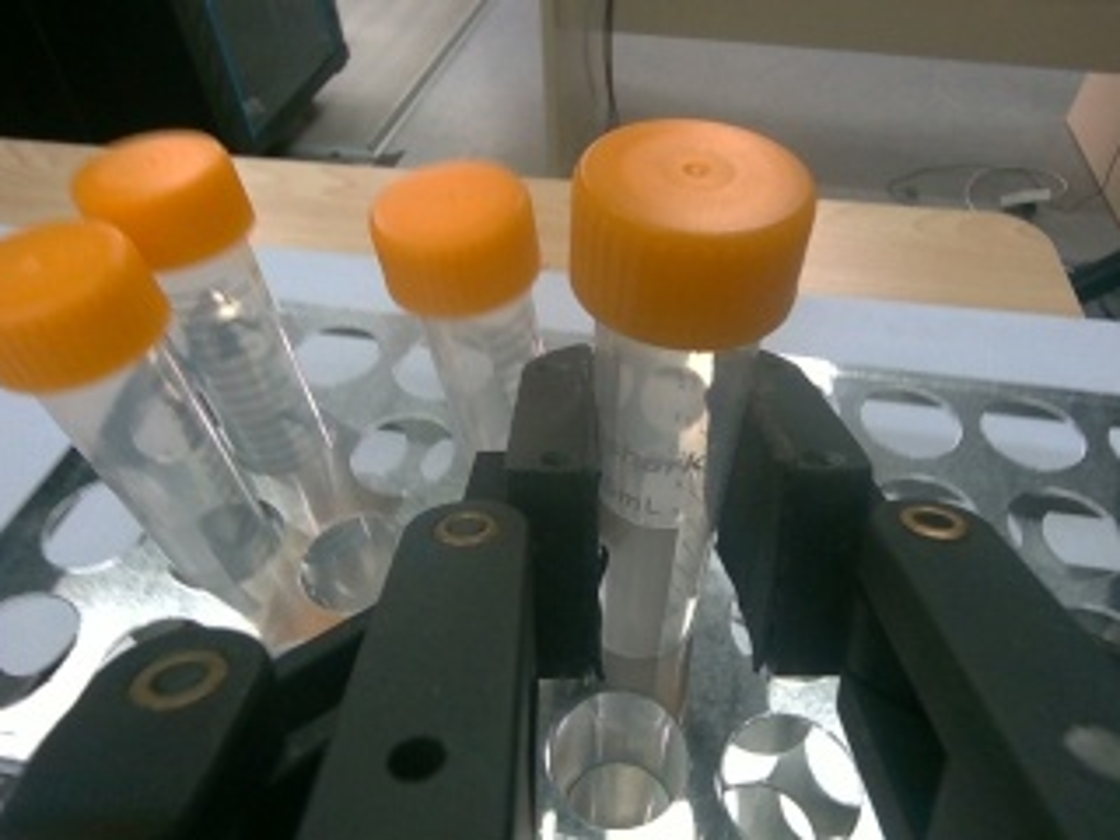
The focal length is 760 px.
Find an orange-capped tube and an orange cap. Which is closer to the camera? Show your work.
Orange-capped tube: at (691, 194), depth ~ 6.3 cm
Orange cap: at (54, 306), depth ~ 8.4 cm
Compare the depths: 6.3 < 8.4
Closer to the camera: orange-capped tube
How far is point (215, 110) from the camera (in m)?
1.370
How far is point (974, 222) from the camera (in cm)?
35.9
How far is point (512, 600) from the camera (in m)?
0.064
